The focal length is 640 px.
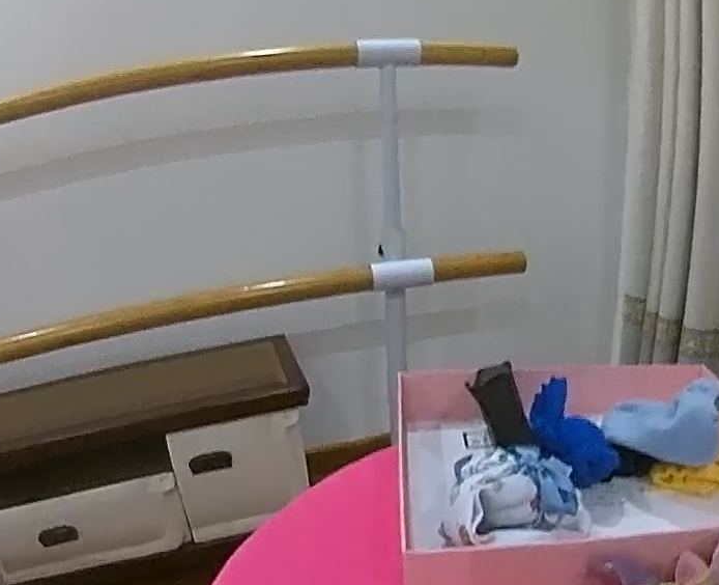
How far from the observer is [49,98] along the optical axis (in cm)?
125.1

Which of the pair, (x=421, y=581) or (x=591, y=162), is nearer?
(x=421, y=581)

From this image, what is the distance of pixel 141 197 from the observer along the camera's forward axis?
1556 millimetres

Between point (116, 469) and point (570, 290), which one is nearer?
point (116, 469)

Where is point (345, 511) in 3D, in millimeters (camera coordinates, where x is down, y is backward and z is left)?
(155, -449, 11)

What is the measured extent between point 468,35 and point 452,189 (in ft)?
1.319

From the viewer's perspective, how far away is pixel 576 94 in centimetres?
163.4

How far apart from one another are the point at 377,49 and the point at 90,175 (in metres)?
0.748

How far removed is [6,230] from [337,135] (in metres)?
0.863

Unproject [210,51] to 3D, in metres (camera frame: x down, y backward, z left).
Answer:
(-0.584, -1.477, 0.356)

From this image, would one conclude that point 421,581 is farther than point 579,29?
No

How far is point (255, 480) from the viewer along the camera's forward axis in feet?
4.681

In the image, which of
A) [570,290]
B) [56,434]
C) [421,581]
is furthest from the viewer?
[570,290]

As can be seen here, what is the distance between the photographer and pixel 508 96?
1614 millimetres

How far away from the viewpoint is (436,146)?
64.16 inches

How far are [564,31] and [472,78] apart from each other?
283 mm

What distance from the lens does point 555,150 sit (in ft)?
5.499

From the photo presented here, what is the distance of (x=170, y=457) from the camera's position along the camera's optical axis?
1411 millimetres

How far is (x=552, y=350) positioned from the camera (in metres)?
1.848

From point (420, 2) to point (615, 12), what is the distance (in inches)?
20.94

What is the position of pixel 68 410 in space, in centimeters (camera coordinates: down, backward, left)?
(24.8, -143.8, 69.2)

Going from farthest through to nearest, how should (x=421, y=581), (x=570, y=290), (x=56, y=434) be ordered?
(x=570, y=290), (x=56, y=434), (x=421, y=581)

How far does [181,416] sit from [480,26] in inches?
45.75
